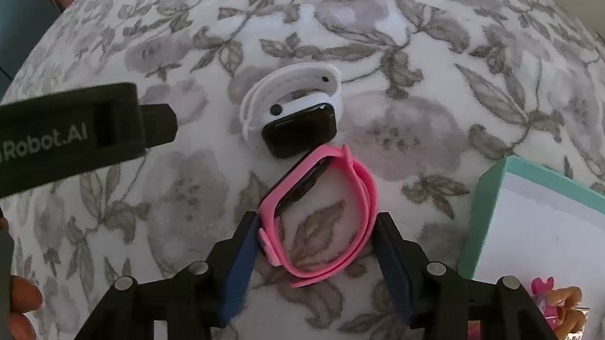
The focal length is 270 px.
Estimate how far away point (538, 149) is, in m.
0.12
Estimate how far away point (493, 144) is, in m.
0.13
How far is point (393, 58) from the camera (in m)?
0.16
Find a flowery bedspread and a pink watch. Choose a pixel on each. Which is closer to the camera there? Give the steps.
Flowery bedspread: at (464, 70), depth: about 15.4 cm
Pink watch: at (298, 181), depth: about 11.7 cm
Comparison: 11.7 < 15.4
Answer: pink watch
